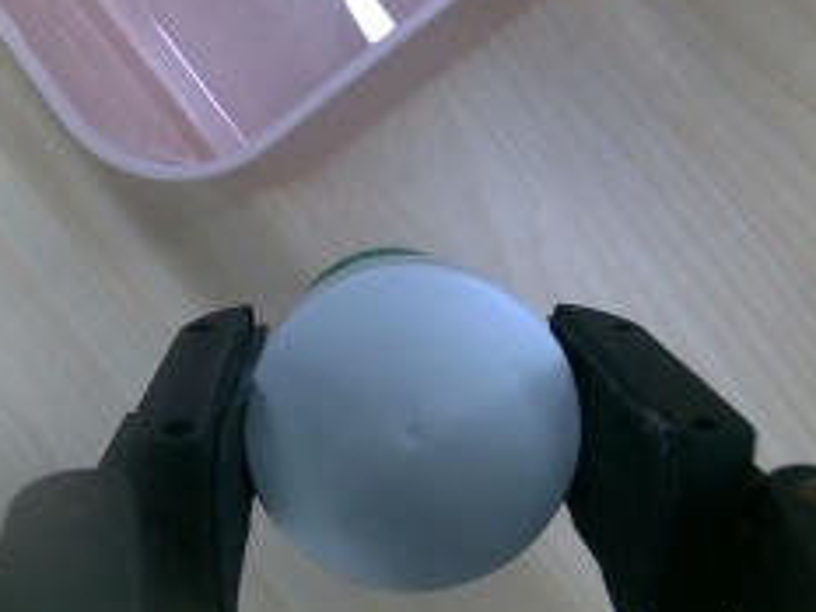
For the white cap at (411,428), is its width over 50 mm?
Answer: No.
